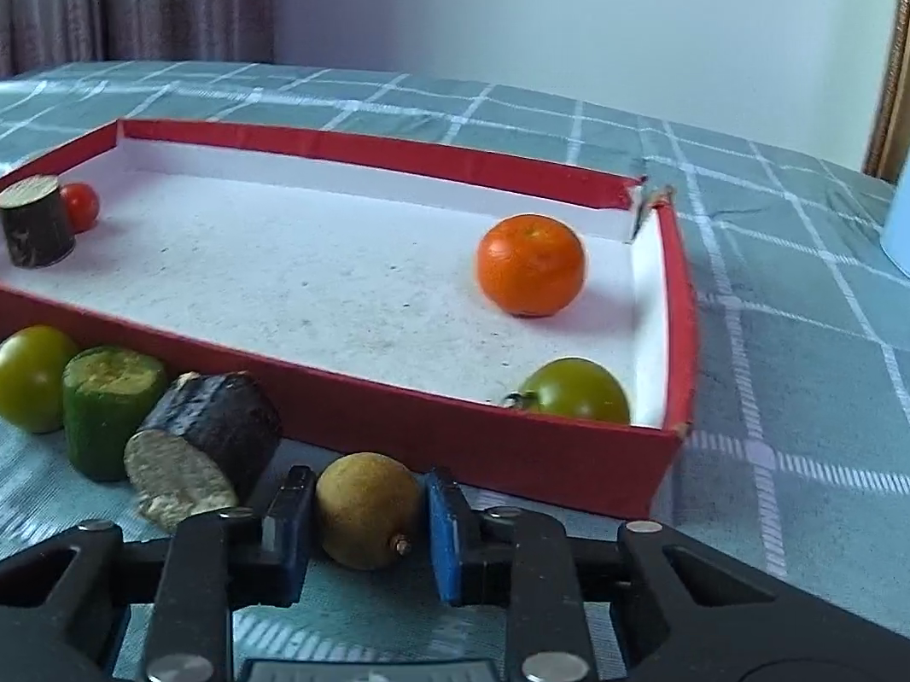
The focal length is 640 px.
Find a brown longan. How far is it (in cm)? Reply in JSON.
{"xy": [368, 510], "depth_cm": 12.7}
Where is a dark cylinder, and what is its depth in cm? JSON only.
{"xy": [35, 223], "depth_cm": 26.5}
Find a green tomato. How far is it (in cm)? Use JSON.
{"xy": [577, 391], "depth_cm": 17.1}
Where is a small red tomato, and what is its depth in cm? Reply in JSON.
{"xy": [82, 206], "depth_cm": 30.0}
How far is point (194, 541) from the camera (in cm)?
8.6
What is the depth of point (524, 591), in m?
0.074
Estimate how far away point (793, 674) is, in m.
0.048
